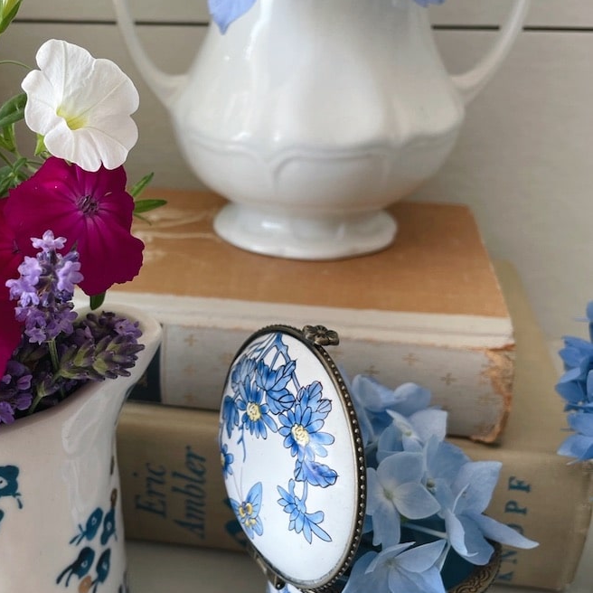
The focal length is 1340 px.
Judging from the image, the blue floral painted lid located at (293,456) is about 74 millimeters long.
distance from the round trinket box located at (326,531) to the white ceramic pitcher located at (325,92) is roughly 162 millimeters
